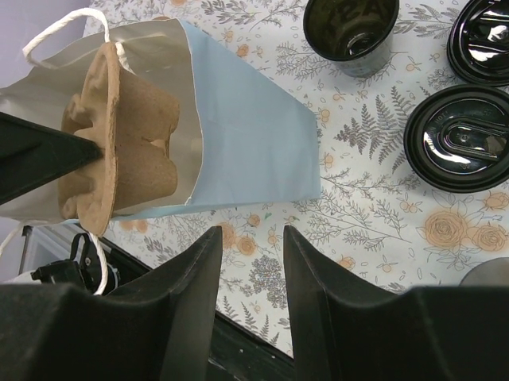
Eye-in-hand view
**Question:** Which has less clearance from the photo's top edge, the black lid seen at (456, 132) or the black coffee cup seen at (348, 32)?
(A) the black lid
(B) the black coffee cup
**Answer:** B

**Question:** If the screen darkens row by row starting at the top, which of the black coffee cup or the black lid goes dark first?
(A) the black lid
(B) the black coffee cup
**Answer:** B

**Question:** Measuring each object's horizontal distance from the right edge of the image, which is closer, the black coffee cup or the black lid?
(A) the black lid
(B) the black coffee cup
**Answer:** A

**Question:** If the box drawn around the black lid is expanded until it covers the black coffee cup too, which vertical edge of the box stays where it was, the right or left one?
(A) right
(B) left
**Answer:** A

**Question:** Someone says the black lid is farther from the camera than the black coffee cup. Are they right?
(A) yes
(B) no
**Answer:** B

